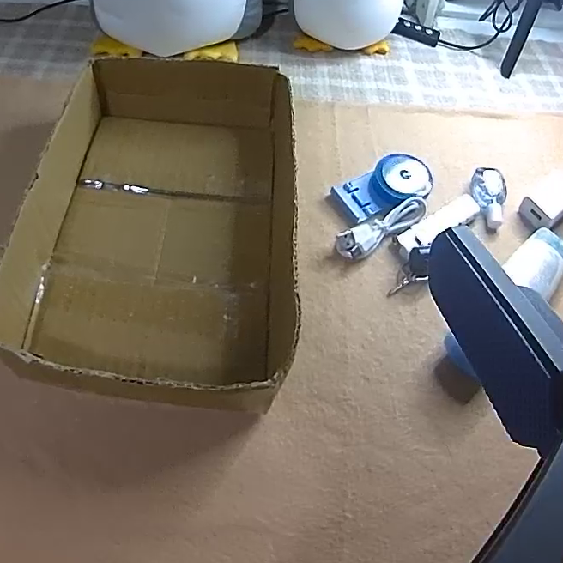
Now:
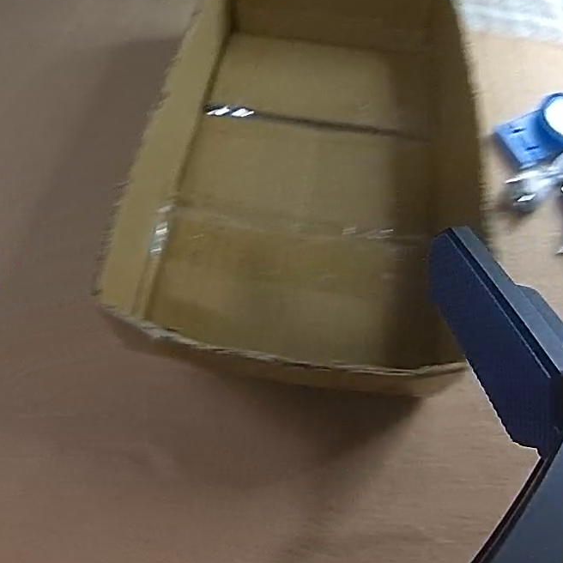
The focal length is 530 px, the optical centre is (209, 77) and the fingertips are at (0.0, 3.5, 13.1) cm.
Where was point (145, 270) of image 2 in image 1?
[30, 317]
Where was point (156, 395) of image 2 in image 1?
[39, 412]
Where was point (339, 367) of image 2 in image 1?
[184, 386]
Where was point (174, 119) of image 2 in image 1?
[48, 194]
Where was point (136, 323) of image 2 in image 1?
[16, 352]
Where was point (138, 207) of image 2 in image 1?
[16, 265]
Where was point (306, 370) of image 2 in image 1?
[158, 388]
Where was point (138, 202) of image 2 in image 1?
[15, 262]
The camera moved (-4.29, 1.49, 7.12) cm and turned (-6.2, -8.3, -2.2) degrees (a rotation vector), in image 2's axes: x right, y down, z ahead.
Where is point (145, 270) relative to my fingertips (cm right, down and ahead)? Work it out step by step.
Match in image 1: (30, 317)
Lens distortion: too large to triangulate
Depth: about 26.5 cm
Right of the camera: about -3.4 cm
Down from the camera: about 10.2 cm
Offset = (right, down, depth) - fingertips = (-3.4, 10.2, 26.5) - (0.0, 3.5, 13.1) = (-3.4, 6.7, 13.4) cm
Between the fingers? no
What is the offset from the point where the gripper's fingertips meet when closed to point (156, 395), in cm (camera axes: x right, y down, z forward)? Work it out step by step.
Match in image 1: (39, 412)
Lens distortion: too large to triangulate
Depth: about 22.5 cm
Right of the camera: about -2.6 cm
Down from the camera: about 15.6 cm
Offset = (right, down, depth) - fingertips = (-2.6, 15.6, 22.5) - (0.0, 3.5, 13.1) = (-2.6, 12.1, 9.4) cm
Between the fingers? no
